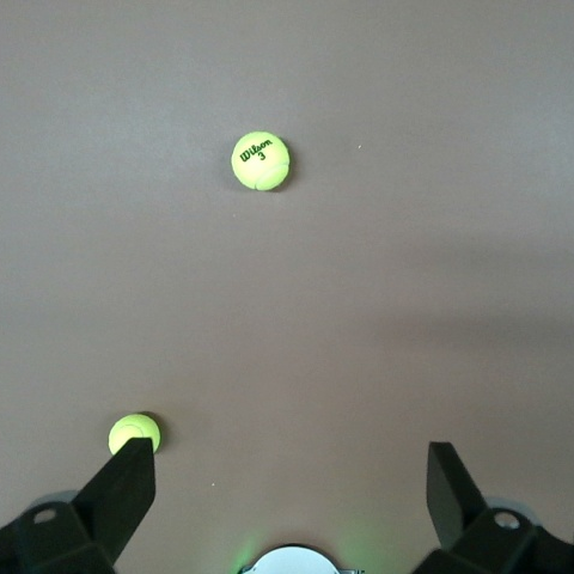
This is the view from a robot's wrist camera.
In the end effector's frame, what is the left/right and up/down move toward the ball at pixel (260, 156), in inches?

left by 2.3, up by 7.3

Along the approach direction, how far is the ball at pixel (260, 156) past the fingertips, in inches?

15.1

